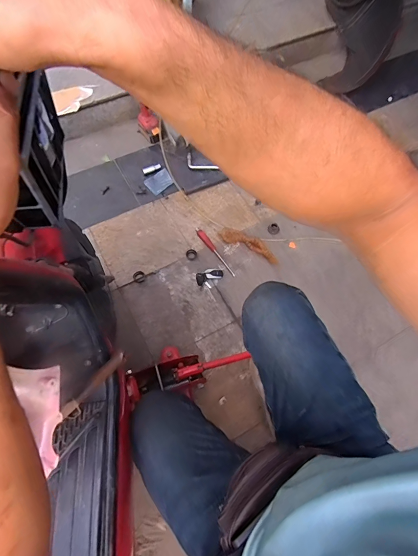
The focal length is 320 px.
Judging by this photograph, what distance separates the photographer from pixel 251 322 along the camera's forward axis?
1.886 ft

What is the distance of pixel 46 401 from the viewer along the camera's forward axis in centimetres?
48.3

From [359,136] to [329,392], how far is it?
1.419ft

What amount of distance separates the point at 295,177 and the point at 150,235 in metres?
1.036

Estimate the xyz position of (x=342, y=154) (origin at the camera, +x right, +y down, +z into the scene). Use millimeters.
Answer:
(92, -85, 221)

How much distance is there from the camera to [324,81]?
159.8cm

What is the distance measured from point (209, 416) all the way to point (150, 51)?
0.933m

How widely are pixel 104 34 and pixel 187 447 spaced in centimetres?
64.7

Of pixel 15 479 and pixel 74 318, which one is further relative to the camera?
pixel 74 318

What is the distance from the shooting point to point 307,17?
66.20 inches

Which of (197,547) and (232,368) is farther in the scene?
(232,368)

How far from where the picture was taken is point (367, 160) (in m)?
0.224

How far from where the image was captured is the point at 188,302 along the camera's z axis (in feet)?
3.608

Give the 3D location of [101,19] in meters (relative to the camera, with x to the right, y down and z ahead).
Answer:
(-0.049, -0.119, 0.147)

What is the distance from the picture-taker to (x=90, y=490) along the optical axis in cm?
54.4

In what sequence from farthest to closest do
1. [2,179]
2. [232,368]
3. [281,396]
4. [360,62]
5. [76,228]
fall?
1. [360,62]
2. [232,368]
3. [76,228]
4. [281,396]
5. [2,179]

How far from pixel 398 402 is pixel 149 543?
775mm

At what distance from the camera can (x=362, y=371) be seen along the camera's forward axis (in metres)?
1.012

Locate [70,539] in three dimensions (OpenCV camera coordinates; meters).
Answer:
(-0.220, 0.417, 0.511)

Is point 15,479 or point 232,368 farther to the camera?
point 232,368

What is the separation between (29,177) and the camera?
35.7 centimetres

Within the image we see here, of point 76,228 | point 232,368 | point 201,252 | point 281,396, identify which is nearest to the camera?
point 281,396

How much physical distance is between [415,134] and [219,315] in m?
1.351
